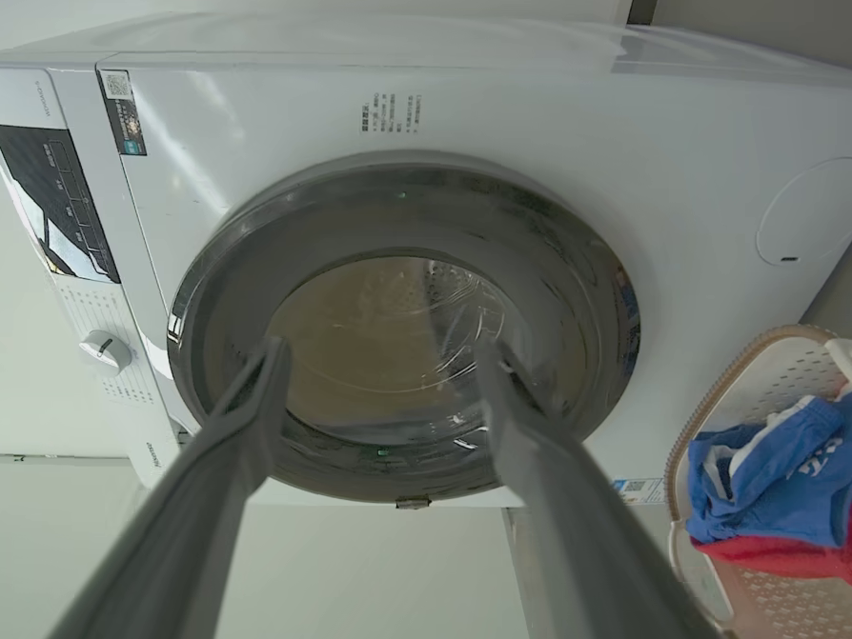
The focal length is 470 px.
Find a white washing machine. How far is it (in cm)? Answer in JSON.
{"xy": [376, 186], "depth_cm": 35.7}
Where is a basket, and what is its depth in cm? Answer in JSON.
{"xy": [796, 624], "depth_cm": 44.2}
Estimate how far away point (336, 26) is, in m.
0.59
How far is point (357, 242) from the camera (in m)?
0.41
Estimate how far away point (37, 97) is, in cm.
36.7
